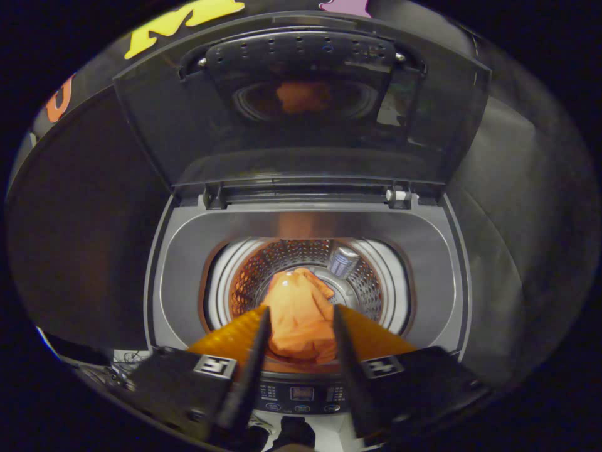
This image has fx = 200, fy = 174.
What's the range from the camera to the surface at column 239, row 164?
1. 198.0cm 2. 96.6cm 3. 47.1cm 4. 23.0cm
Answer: 4
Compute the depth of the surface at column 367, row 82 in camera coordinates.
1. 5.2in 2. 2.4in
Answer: 1
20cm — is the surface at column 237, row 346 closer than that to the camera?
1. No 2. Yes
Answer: 2
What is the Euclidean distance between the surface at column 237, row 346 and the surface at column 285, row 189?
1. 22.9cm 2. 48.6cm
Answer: 1
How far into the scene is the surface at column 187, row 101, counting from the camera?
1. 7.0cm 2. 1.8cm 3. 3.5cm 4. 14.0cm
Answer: 4
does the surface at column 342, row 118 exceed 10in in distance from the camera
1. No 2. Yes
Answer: 1
